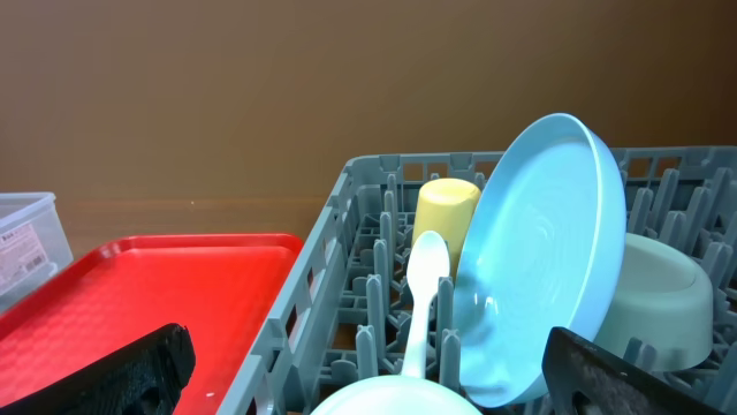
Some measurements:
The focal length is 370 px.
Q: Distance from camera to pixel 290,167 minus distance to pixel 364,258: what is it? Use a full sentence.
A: Along the optical axis, pixel 290,167 lies beyond pixel 364,258 by 8.6 in.
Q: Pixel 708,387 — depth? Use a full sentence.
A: From the lens, pixel 708,387 is about 9.6 in away.
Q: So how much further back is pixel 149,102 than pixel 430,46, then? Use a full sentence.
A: The depth gap between pixel 430,46 and the farther pixel 149,102 is 3.3 in.
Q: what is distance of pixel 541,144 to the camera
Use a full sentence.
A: From the lens, pixel 541,144 is about 10.2 in away.
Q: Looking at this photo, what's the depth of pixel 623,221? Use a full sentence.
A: The distance from the camera to pixel 623,221 is 6.2 in.
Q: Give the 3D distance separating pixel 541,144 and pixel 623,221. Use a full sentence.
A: Going straight from pixel 541,144 to pixel 623,221 covers 4.5 in.
